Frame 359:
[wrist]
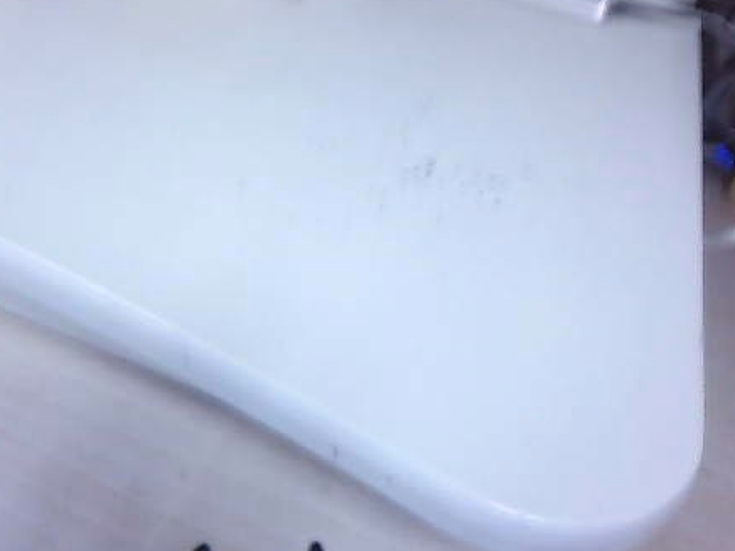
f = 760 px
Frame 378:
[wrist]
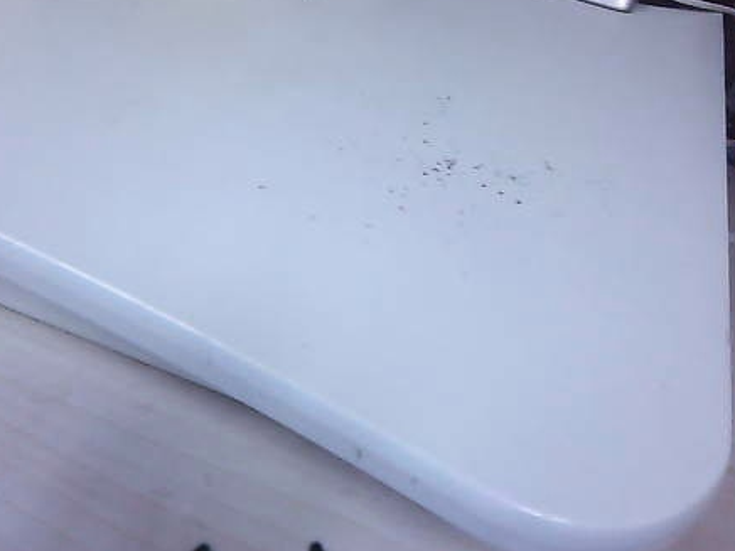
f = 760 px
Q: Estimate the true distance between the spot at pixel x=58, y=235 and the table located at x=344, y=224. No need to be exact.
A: 8 centimeters
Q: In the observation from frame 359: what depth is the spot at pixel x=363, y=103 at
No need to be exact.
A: 30 centimeters
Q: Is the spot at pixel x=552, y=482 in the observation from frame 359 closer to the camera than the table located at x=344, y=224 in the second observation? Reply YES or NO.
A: YES
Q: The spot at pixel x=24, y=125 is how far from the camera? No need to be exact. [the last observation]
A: 25 centimeters
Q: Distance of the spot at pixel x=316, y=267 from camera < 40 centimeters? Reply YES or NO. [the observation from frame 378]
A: YES
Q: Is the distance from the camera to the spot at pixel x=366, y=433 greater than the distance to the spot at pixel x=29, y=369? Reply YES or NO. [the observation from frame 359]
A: NO
